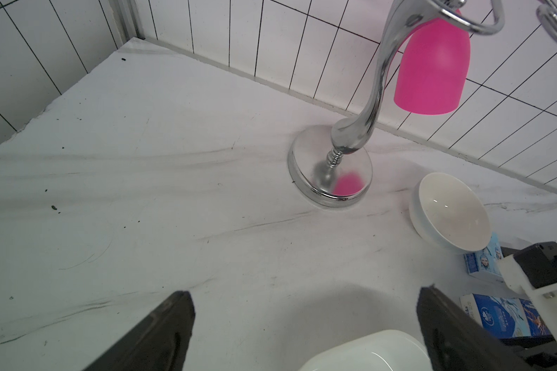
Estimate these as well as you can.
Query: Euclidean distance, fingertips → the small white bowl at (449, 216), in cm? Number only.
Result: 39.0
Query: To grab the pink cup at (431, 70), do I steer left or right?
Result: right
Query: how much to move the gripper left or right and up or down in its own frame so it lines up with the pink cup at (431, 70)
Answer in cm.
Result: 15.3 to the right, then 5.6 up
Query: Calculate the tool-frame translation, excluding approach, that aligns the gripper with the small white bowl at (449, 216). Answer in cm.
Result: 25.2 to the right, then 16.0 down
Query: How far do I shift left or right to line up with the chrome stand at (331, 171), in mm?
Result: 56 to the right
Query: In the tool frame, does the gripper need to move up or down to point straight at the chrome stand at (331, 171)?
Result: down
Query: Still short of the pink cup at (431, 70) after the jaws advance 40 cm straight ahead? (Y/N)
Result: N
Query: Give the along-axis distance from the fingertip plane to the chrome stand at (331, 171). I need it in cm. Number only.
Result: 27.1
